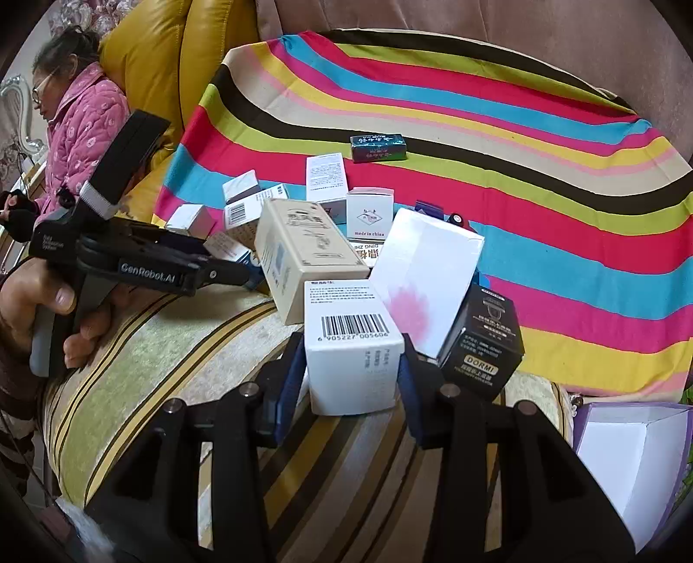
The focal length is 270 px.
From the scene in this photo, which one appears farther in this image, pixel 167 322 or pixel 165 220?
pixel 165 220

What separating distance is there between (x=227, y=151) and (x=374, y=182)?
25.6cm

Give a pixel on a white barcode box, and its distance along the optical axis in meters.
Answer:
[353, 342], 0.097 meters

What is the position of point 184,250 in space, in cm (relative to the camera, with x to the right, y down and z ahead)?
(-15.5, -1.9, 21.4)

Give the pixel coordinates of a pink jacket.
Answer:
(82, 125)

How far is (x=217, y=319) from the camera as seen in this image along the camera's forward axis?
16.6cm

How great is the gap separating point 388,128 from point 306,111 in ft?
0.552

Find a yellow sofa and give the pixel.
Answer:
(143, 65)

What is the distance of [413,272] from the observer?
17.2cm

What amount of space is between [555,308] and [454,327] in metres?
0.139

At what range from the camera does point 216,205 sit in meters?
0.316

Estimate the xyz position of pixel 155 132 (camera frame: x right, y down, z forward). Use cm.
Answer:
(-11.5, -8.2, 11.1)

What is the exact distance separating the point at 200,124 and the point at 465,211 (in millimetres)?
404

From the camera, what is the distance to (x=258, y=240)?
0.699ft

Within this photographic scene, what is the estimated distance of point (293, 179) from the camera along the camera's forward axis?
32.6 cm

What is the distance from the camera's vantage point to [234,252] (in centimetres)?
21.0

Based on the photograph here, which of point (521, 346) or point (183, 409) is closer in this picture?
point (183, 409)

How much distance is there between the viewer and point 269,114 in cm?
40.8

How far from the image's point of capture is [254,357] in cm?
14.2

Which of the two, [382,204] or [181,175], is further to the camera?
[181,175]
